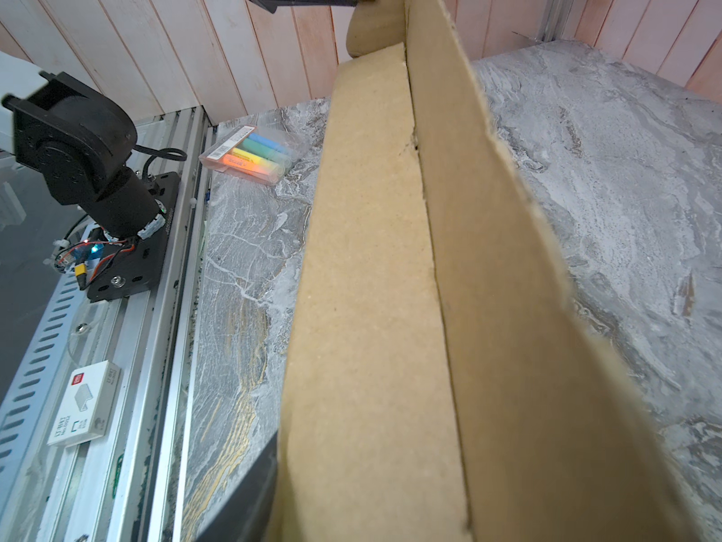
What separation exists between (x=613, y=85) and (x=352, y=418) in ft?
2.077

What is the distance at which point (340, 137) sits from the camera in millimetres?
143

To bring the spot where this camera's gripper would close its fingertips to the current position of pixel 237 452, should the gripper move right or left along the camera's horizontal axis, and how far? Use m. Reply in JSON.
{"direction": "left", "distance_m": 0.091}

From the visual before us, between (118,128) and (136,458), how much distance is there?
0.931 ft

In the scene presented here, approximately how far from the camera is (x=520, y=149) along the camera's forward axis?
0.396 meters

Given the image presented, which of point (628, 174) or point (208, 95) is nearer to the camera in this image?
point (628, 174)

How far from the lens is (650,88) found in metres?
0.442

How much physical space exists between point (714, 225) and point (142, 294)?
0.581 metres

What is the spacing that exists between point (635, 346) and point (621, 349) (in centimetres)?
1.2

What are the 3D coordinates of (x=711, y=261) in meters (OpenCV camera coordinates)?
(0.316, -0.008, 0.268)

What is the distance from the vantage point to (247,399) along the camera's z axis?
9.79 inches

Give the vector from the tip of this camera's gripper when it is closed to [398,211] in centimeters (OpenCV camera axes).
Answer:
(1.2, -6.8, 1.3)

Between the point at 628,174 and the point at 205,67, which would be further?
the point at 205,67

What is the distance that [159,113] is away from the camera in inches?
22.99

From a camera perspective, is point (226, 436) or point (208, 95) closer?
point (226, 436)

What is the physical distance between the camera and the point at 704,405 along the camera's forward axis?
20.7 centimetres

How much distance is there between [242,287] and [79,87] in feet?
0.760

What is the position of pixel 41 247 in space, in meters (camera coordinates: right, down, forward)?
(-0.399, -0.028, 0.388)

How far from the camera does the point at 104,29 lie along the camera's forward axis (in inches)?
19.05

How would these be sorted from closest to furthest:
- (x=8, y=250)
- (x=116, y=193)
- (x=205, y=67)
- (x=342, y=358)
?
(x=342, y=358), (x=116, y=193), (x=8, y=250), (x=205, y=67)

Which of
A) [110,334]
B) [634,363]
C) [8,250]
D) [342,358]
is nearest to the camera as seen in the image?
[342,358]

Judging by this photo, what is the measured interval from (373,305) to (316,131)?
45.5 cm

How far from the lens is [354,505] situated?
64 millimetres

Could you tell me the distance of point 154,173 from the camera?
46.1 cm

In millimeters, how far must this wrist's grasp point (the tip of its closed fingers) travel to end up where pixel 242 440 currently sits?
176

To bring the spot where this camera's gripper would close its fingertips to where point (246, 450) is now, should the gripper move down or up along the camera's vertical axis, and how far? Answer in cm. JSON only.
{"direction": "down", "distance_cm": 7.4}

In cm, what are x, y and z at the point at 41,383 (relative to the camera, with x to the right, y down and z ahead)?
(-28.3, 9.3, 27.7)
